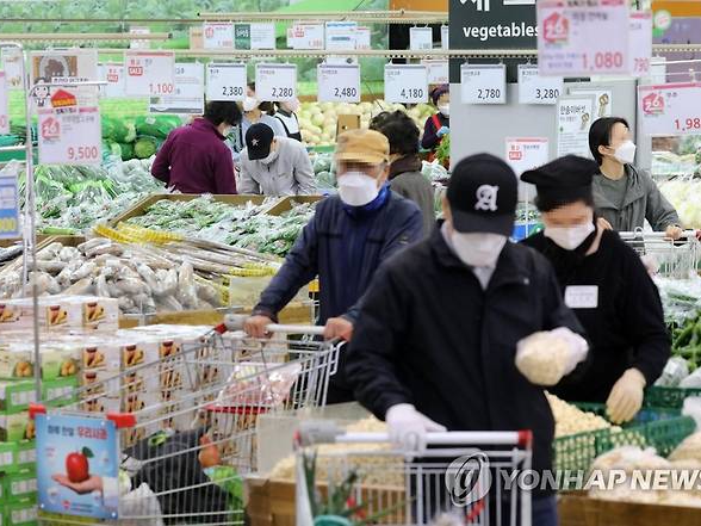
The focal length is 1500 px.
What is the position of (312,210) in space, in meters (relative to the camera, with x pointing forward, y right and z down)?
(11.07, -0.28, -0.39)

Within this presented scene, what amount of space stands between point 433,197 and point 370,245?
3.20m

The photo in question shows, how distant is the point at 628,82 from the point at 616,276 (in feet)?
18.9

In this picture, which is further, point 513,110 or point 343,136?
point 513,110

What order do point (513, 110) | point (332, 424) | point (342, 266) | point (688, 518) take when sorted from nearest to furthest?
1. point (332, 424)
2. point (688, 518)
3. point (342, 266)
4. point (513, 110)

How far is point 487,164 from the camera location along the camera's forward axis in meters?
3.93

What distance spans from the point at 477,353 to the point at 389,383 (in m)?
0.25

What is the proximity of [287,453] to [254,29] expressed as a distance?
1113 centimetres

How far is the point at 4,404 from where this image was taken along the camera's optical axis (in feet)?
19.1

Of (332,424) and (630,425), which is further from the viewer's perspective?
(630,425)

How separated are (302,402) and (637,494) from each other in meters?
1.45

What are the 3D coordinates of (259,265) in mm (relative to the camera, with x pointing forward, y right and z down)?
(9160, -555, 15)

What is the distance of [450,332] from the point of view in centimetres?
397

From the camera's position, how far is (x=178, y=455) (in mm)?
5210

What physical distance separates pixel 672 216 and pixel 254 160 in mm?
4386

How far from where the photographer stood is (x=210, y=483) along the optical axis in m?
5.18

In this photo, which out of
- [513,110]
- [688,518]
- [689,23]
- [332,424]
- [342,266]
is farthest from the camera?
[689,23]

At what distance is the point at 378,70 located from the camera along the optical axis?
63.6ft

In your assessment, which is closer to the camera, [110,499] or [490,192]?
[490,192]

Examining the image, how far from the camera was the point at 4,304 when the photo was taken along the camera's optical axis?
6.70m

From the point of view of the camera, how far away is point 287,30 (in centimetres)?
1812

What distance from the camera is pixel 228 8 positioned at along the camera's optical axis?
63.5 feet

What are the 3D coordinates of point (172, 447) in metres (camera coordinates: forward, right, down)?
(5.24, -0.62, 0.64)
